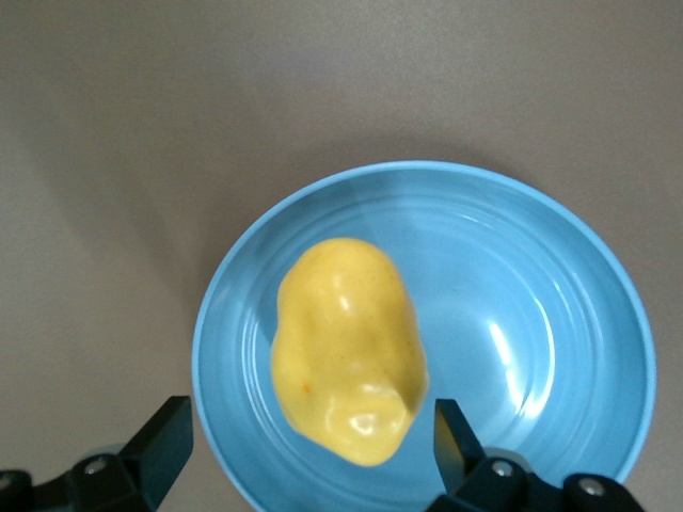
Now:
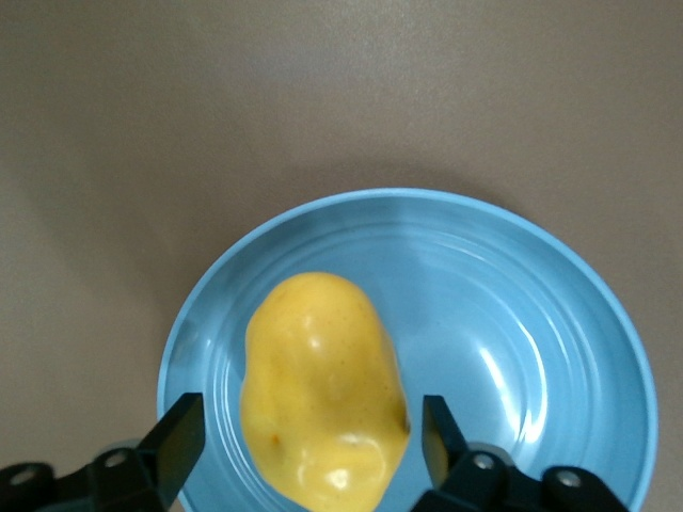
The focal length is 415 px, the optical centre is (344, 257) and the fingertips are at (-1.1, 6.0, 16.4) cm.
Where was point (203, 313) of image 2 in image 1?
[234, 278]
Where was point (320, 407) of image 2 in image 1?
[349, 357]
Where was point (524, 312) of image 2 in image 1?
[535, 281]
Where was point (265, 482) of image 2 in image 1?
[292, 429]
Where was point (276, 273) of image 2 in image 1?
[305, 240]
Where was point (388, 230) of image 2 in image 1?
[411, 201]
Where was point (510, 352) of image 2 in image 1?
[520, 319]
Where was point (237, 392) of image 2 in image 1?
[264, 350]
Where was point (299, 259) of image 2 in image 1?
[326, 227]
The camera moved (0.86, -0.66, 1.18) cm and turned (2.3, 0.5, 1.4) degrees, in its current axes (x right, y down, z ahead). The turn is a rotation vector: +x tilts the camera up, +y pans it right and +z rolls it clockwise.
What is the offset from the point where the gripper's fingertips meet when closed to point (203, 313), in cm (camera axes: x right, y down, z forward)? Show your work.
Match in image 1: (234, 278)
Lens distortion: small
Without the rotation = (234, 278) rotated by (-2.3, -0.5, -1.4) degrees = (231, 298)
Parallax in x = 231 − 203 = 28 px
Pixels from centre = 231 − 344 = -113 px
Depth = (focal length × move right − pixels from centre × move ahead) / parallax = (415 × 0.86 − (-113) × 1.18) / 28 = (356.9 − (-133.34)) / 28 = 490.24 / 28 = 17.5 cm
Right of the camera = (x − centre x) × depth / focal length = (203 − 344) × 17.5 / 415 = -5.9 cm
Down from the camera = (y − centre y) × depth / focal length = (313 − 257) × 17.5 / 415 = 2.4 cm
From the fingertips = (right, down, depth) − fingertips = (-5.9, 2.4, 17.5) − (-1.1, 6.0, 16.4) = (-4.8, -3.6, 1.1) cm
Between the fingers? no
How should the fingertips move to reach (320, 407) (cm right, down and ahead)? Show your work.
Match in image 1: (349, 357)
Lens distortion: small
Without the rotation = (349, 357) rotated by (-2.3, -0.5, -1.4) degrees = (348, 375)
Parallax in y = 375 − 407 = -32 px
Pixels from centre = 375 − 257 = 118 px
Depth = (focal length × move down − pixels from centre × move ahead) / parallax = (415 × (-0.66) − 118 × 1.18) / (-32) = (-273.9 − 139.24) / (-32) = -413.14 / (-32) = 12.9 cm
Right of the camera = (x − centre x) × depth / focal length = (320 − 344) × 12.9 / 415 = -0.7 cm
Down from the camera = (y − centre y) × depth / focal length = (407 − 257) × 12.9 / 415 = 4.7 cm
From the fingertips = (right, down, depth) − fingertips = (-0.7, 4.7, 12.9) − (-1.1, 6.0, 16.4) = (0.4, -1.3, -3.5) cm
Between the fingers? maybe
